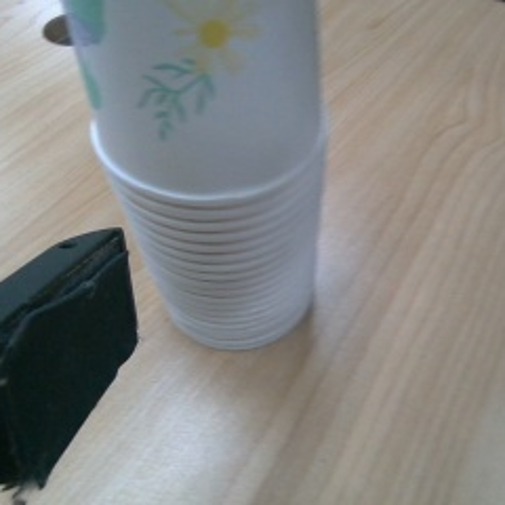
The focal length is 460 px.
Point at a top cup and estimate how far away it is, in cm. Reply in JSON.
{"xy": [198, 68], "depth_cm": 9.8}
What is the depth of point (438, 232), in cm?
24.9
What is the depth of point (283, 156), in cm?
12.6
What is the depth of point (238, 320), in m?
0.180
